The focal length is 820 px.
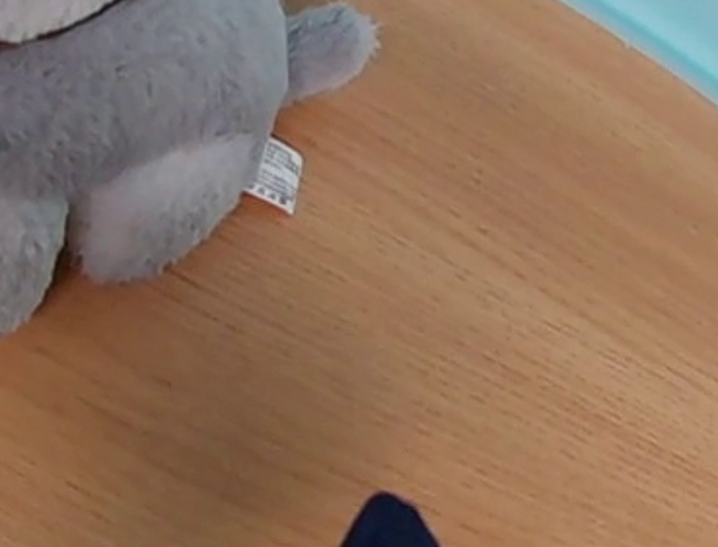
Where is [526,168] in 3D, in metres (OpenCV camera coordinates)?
(0.074, -0.048, 0.363)

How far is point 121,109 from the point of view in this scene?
8.19 inches

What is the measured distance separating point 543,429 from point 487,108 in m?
0.151

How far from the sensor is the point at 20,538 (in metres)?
0.239

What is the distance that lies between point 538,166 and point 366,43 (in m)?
0.103

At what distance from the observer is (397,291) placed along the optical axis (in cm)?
31.7

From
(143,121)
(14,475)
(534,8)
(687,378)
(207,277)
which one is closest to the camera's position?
(143,121)

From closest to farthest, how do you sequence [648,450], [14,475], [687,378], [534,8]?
[14,475]
[648,450]
[687,378]
[534,8]

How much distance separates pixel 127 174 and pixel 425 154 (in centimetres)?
14.7

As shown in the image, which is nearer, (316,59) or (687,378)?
(316,59)

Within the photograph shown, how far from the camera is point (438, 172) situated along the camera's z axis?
347mm

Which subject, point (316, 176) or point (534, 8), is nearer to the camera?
point (316, 176)

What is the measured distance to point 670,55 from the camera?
0.457 m

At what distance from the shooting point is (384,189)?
1.099 ft

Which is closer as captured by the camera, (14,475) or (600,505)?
(14,475)

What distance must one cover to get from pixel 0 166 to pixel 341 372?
0.484 feet

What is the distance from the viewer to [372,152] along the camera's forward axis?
341 millimetres

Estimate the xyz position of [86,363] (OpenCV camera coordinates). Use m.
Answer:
(-0.095, 0.029, 0.271)

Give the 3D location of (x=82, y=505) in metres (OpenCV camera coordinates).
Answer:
(-0.093, 0.074, 0.250)

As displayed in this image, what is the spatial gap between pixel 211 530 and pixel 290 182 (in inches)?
5.38

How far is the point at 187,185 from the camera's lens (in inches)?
10.07

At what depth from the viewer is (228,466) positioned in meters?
0.270

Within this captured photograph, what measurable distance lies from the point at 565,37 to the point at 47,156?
295 mm
